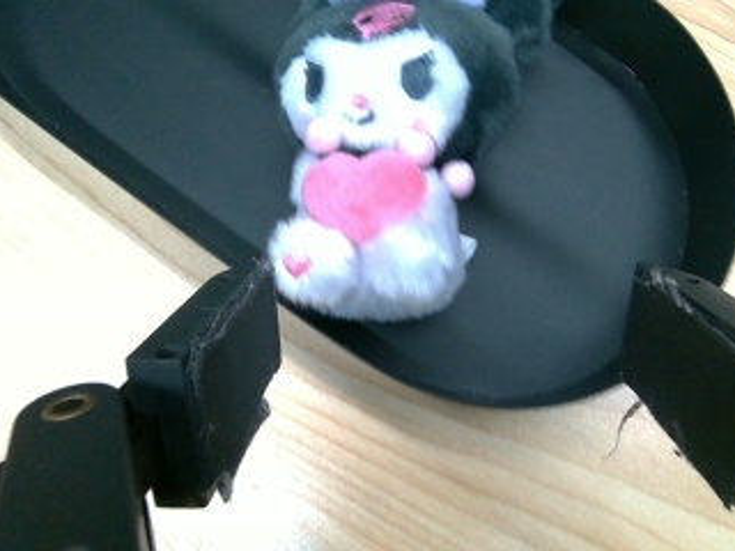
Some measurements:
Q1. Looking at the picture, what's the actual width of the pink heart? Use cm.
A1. 2.1 cm.

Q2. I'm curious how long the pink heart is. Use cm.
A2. 3.1 cm.

